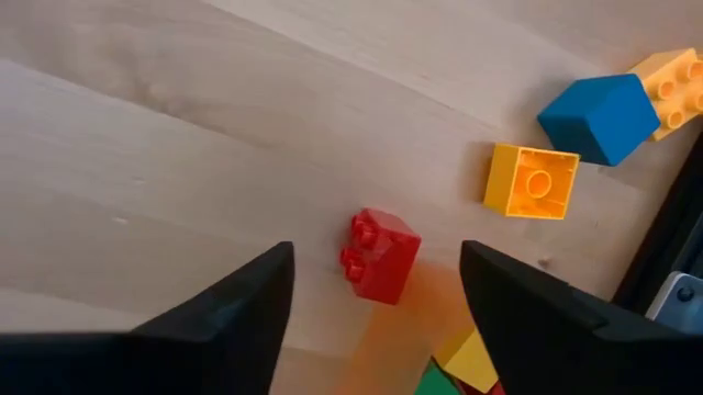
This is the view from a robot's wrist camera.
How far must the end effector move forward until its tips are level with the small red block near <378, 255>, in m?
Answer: 0.036 m
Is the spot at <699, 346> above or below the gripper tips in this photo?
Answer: below
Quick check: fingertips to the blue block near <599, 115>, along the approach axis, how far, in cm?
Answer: 6.0 cm
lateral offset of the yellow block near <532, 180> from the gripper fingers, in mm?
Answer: right 73 mm
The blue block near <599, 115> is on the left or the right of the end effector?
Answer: right
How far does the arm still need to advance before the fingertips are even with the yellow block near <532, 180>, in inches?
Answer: 2.5 in
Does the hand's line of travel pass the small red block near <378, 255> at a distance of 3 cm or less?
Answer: yes
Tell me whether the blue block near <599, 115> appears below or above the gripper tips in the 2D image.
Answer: above
